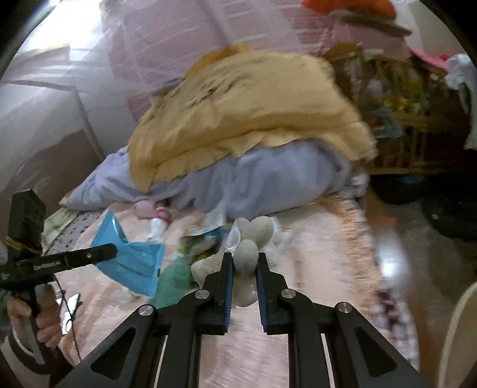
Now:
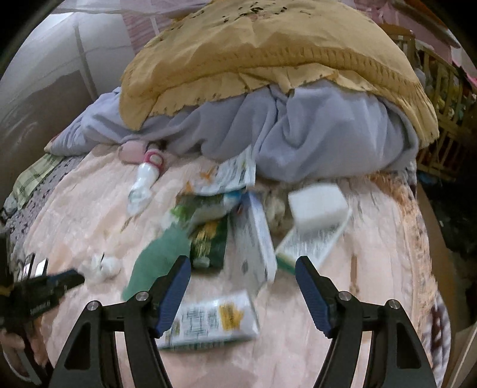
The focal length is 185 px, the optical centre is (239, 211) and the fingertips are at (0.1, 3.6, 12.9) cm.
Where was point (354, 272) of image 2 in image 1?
[299, 273]
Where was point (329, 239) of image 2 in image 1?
[273, 252]
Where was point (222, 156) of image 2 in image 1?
[207, 209]
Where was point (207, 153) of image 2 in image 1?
[198, 207]
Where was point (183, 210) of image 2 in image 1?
[185, 248]
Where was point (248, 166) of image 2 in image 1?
[221, 214]
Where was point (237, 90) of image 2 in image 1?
[209, 161]
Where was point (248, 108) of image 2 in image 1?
[218, 173]
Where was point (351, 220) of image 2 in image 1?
[296, 237]
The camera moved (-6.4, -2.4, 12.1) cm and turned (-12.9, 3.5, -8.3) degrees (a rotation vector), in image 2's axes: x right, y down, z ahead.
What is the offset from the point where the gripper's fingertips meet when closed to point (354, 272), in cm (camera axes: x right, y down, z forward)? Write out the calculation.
Same point in image 1: (299, 273)
Lens distortion: too large to triangulate
Estimated depth ≈ 17.2 cm
Right of the camera ≈ 13.1 cm
Down from the camera ≈ 7.0 cm
From the fingertips = (right, down, depth) - fingertips = (13.1, 7.0, 17.2) - (0.1, 3.6, 12.9) = (13.0, 3.4, 4.3) cm
If I closed now, would that point be between the fingertips? no
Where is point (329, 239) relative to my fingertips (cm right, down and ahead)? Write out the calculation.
Same point in image 1: (273, 252)
Lens distortion: too large to triangulate
Estimated depth ≈ 17.8 cm
Right of the camera ≈ 9.5 cm
Down from the camera ≈ 3.0 cm
From the fingertips = (right, down, depth) - fingertips = (9.5, 3.0, 17.8) - (0.1, 3.6, 12.9) = (9.4, -0.6, 4.9) cm
If I closed now, would that point be between the fingertips? no
